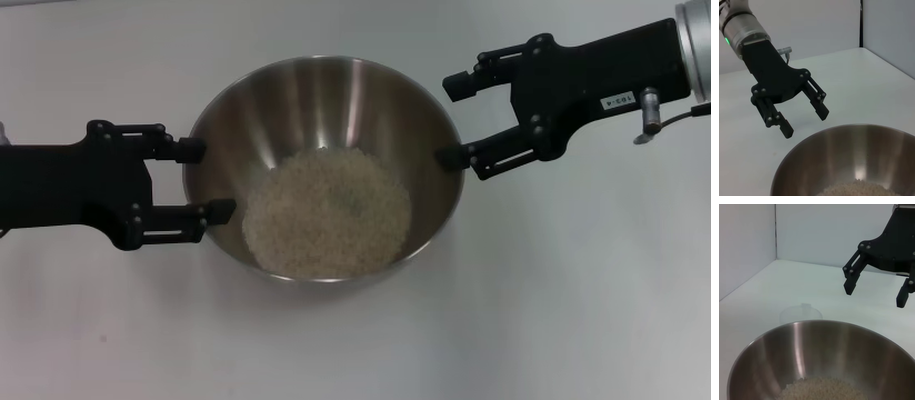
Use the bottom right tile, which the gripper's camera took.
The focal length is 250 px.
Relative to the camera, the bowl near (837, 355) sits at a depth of 39 centimeters.
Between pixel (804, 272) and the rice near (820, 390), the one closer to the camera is the rice near (820, 390).
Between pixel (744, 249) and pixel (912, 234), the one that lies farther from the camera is pixel (744, 249).
